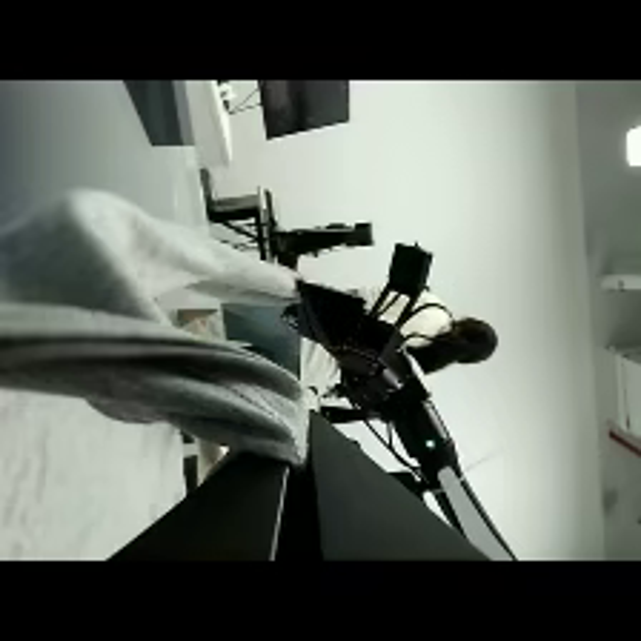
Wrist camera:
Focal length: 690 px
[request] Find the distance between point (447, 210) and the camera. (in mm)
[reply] 4743 millimetres
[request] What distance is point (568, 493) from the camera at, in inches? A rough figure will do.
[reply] 213 inches
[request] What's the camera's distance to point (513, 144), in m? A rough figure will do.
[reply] 4.73 metres
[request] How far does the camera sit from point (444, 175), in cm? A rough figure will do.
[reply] 469 centimetres
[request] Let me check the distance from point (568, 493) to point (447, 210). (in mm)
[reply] 2473 millimetres
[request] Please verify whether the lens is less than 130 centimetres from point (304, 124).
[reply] no
